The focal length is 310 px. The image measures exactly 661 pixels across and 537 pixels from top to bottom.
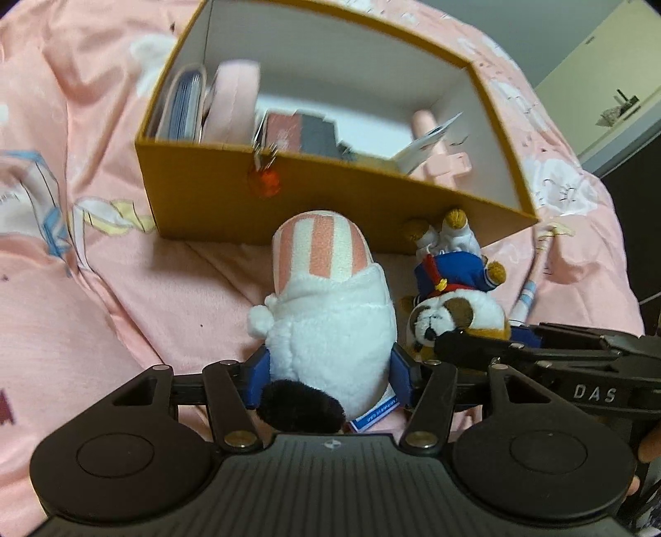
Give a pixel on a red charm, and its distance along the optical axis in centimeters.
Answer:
(265, 182), 13.7 centimeters

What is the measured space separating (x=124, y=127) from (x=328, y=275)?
0.23 meters

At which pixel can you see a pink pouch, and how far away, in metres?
(231, 103), 0.131 metres

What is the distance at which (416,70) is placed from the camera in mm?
275

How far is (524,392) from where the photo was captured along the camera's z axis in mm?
78

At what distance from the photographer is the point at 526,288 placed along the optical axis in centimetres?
28.9

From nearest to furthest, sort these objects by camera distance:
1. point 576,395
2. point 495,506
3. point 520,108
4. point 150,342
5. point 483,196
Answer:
point 495,506
point 576,395
point 150,342
point 483,196
point 520,108

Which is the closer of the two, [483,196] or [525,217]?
[525,217]

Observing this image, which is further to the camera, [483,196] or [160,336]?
[483,196]

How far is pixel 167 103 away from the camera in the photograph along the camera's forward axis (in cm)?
13.3

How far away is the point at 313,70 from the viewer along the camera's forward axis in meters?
0.27

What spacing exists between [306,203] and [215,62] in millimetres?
214

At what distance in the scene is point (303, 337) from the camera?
0.412 feet

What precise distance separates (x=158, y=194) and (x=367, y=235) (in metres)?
0.15

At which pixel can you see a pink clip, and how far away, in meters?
(446, 163), 0.284 meters

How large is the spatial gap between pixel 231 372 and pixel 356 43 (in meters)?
0.31

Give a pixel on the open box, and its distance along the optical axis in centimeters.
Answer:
[372, 207], 18.9 centimeters

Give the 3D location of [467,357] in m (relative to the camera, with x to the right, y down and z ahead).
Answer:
(0.068, 0.039, 0.146)

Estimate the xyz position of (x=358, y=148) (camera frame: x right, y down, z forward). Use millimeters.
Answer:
(23, -132, 288)

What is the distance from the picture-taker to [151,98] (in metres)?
0.12

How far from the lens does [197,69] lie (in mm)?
145

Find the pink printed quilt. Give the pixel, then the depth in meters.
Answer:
(83, 310), 0.130 meters
